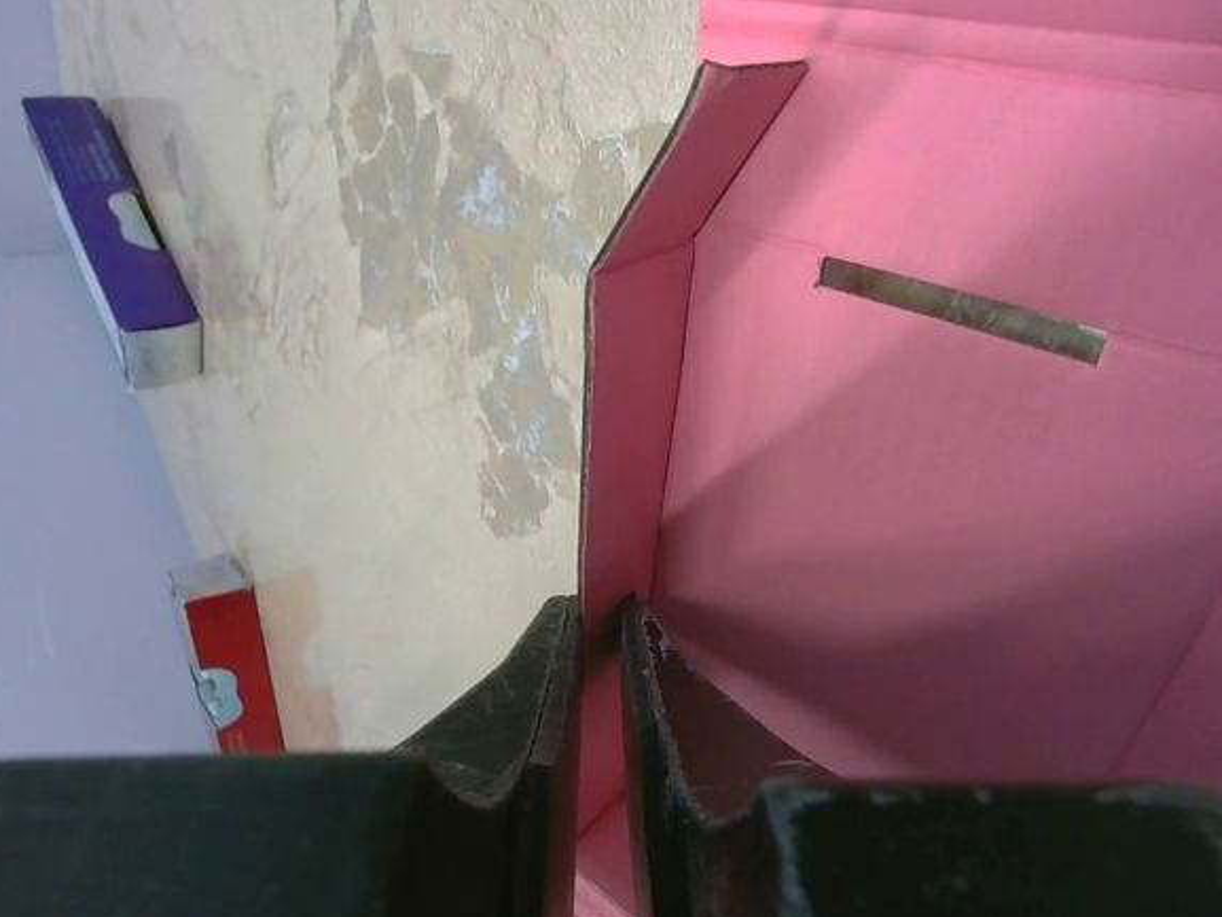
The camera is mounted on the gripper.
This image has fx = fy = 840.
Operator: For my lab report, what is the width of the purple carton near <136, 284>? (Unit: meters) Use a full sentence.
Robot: Edge to edge, the purple carton near <136, 284> spans 0.044 m.
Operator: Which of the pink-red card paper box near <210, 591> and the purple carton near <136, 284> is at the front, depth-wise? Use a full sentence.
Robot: The nearer to the camera, of the pink-red card paper box near <210, 591> and the purple carton near <136, 284>, is the purple carton.
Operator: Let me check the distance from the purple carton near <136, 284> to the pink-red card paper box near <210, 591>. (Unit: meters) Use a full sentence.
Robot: The pink-red card paper box near <210, 591> lies at a distance from the purple carton near <136, 284> of about 0.187 m.
